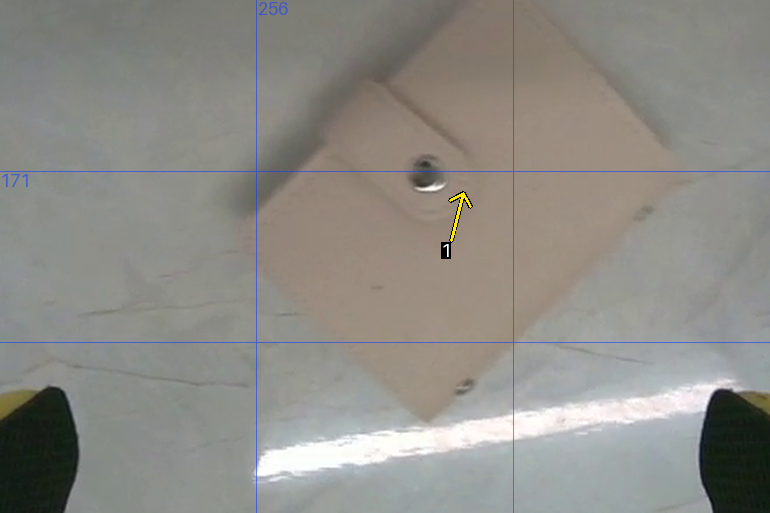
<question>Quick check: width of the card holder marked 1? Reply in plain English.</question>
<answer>My estimate is 4.2 inches.</answer>
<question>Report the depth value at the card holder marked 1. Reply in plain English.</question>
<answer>It's roughly 7.4 inches from the lens.</answer>
